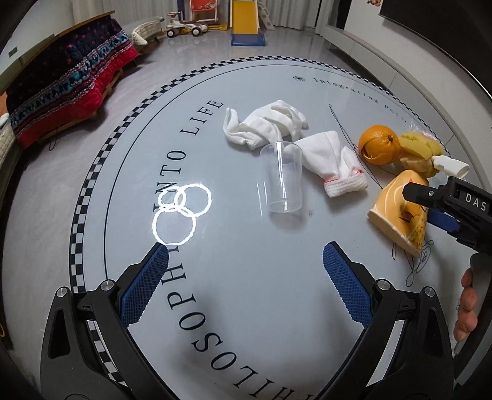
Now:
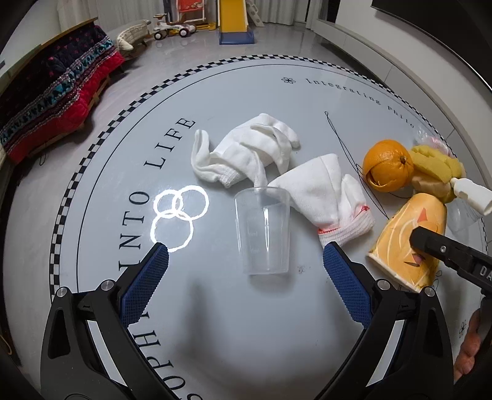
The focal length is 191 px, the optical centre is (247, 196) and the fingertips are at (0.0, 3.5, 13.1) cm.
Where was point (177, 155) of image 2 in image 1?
[209, 127]
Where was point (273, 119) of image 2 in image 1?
[288, 105]
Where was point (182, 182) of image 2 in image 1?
[214, 146]
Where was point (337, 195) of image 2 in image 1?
[337, 159]
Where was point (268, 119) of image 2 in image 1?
[284, 104]
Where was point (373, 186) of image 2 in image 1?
[366, 159]
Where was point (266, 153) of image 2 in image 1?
[283, 125]
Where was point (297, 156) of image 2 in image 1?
[306, 133]
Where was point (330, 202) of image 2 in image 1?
[332, 162]
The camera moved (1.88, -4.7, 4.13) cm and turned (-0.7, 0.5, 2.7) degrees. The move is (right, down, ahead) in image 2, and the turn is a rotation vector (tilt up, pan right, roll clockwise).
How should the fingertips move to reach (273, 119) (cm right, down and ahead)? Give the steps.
Match in image 1: (288, 105)
Lens distortion: too large to triangulate
Depth: about 19.7 cm
Right of the camera: about 2.9 cm
Down from the camera: about -8.4 cm
Offset = (right, down, depth) - fingertips = (2.9, -8.4, 19.7) - (0.0, 3.5, 13.1) = (2.9, -11.9, 6.6) cm
Would the fingertips close on that exact spot? no
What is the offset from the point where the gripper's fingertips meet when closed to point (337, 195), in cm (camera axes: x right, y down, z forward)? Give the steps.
Match in image 1: (337, 159)
Lens distortion: too large to triangulate
Depth: about 15.0 cm
Right of the camera: about 7.7 cm
Down from the camera: about 0.0 cm
Offset = (right, down, depth) - fingertips = (7.7, 0.0, 15.0) - (0.0, 3.5, 13.1) = (7.7, -3.5, 1.9) cm
Would the fingertips close on that exact spot? no
